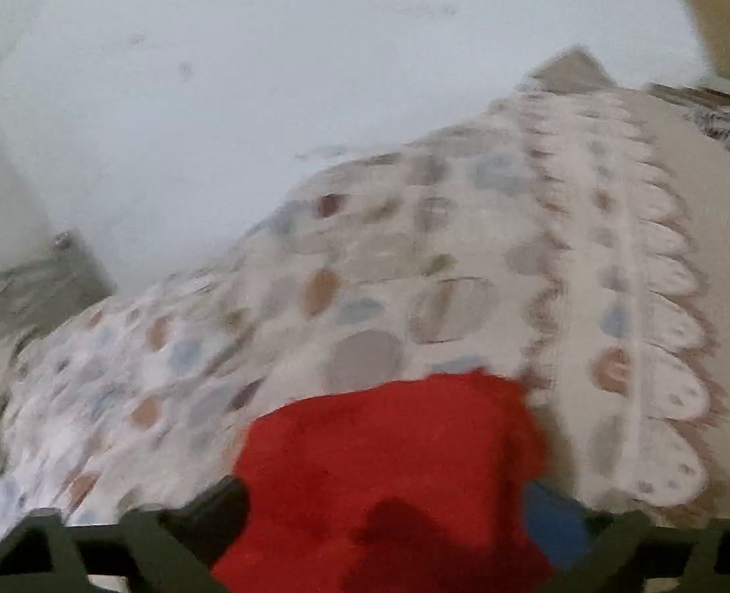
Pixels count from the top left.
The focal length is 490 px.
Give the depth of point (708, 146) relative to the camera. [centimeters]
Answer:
~39.2 cm
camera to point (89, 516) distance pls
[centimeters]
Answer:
~49.6 cm
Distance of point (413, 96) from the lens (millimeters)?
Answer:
~1317 mm
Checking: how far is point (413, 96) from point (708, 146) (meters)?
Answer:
~1.031 m
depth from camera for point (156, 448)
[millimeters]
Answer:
~536 mm
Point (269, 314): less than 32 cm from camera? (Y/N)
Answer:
N
